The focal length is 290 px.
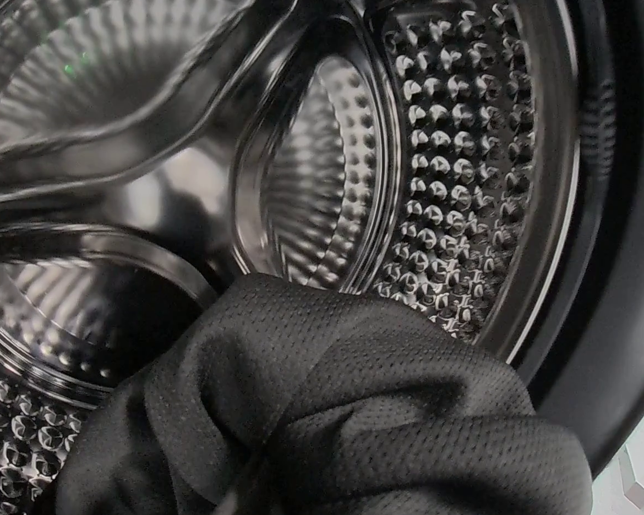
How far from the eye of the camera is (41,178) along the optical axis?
0.508ft

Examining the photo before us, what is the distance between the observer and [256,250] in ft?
0.878

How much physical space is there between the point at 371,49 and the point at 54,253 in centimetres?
37.4

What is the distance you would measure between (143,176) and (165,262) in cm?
7.6

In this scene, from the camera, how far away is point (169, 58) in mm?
184

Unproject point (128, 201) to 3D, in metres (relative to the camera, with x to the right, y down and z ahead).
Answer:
(-0.147, -0.046, 0.190)

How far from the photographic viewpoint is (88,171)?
0.169 m

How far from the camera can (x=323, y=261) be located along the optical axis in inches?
13.38

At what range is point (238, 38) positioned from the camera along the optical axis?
0.205 metres

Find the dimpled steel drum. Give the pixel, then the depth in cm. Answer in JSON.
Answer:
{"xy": [98, 83], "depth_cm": 16.3}

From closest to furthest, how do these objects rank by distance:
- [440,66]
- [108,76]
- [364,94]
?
[108,76] → [440,66] → [364,94]

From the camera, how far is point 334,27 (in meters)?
0.252

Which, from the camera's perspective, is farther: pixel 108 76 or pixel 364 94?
pixel 364 94

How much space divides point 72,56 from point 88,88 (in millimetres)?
34

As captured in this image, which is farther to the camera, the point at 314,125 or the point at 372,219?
the point at 372,219

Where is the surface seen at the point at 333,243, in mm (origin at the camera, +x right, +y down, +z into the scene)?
(14, -17, 336)

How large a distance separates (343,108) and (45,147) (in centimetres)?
28.2

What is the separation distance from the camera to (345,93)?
293 millimetres
